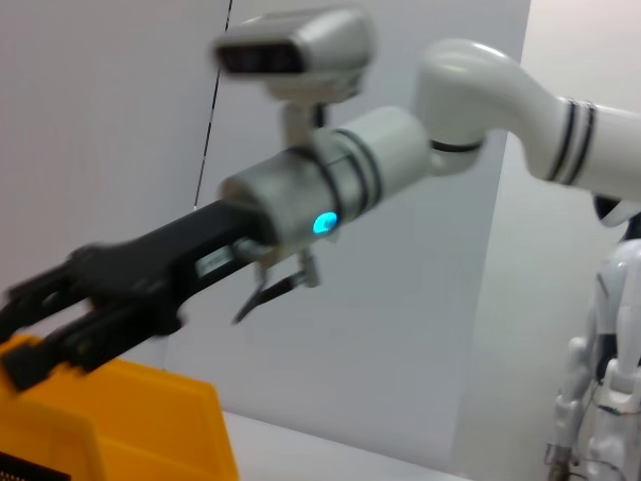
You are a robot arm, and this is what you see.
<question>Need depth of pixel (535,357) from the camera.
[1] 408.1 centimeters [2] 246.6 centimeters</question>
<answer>2</answer>
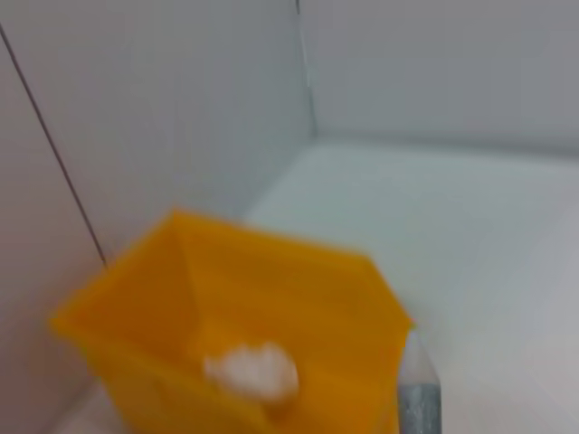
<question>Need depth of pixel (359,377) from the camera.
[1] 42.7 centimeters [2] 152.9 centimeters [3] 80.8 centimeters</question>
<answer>1</answer>
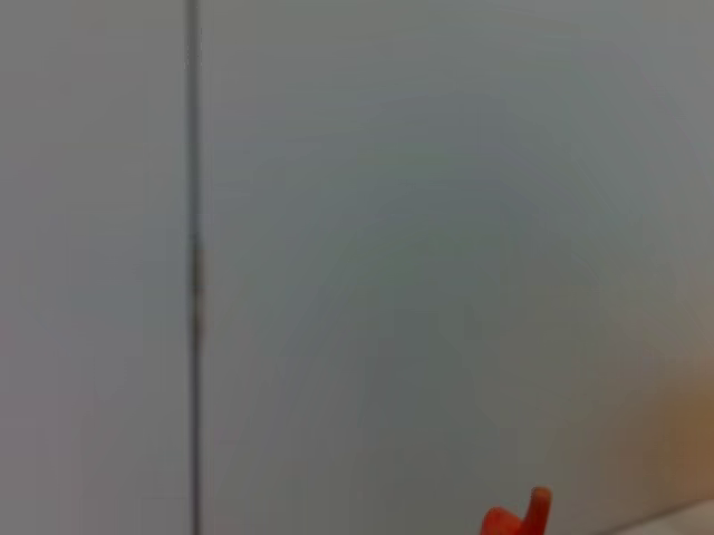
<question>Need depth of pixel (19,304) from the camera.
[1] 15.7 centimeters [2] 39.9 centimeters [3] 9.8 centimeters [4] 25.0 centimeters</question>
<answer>4</answer>
